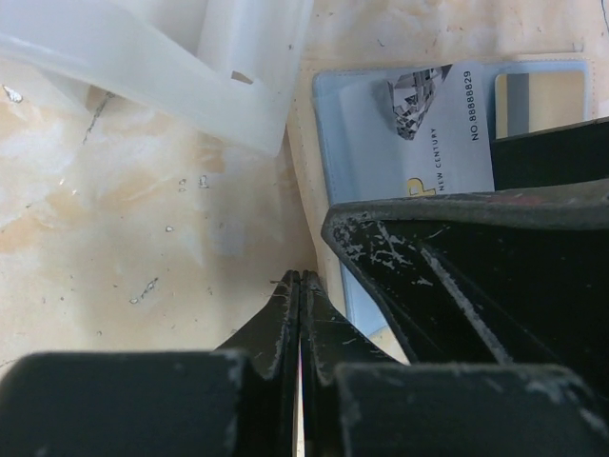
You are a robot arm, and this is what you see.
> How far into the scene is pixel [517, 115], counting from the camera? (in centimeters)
16.8 centimeters
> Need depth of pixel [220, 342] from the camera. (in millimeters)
146 millimeters
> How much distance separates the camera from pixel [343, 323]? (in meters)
0.100 meters
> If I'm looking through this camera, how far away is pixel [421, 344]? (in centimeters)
10.1 centimeters
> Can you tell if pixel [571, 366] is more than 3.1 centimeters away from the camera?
yep
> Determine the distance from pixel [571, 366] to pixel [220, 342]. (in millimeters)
107 millimeters
